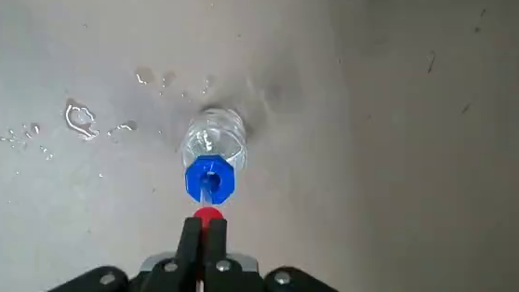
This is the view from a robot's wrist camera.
<question>What's the remaining forward stroke to the dropper bottle located at (x=212, y=151)?</question>
<answer>That'd be 11.9 cm.</answer>
<question>In the wrist-mounted camera's picture, how far above or below the tool's aim does the dropper bottle located at (x=212, y=151) appear?</question>
<answer>1.0 cm up relative to the gripper axis.</answer>
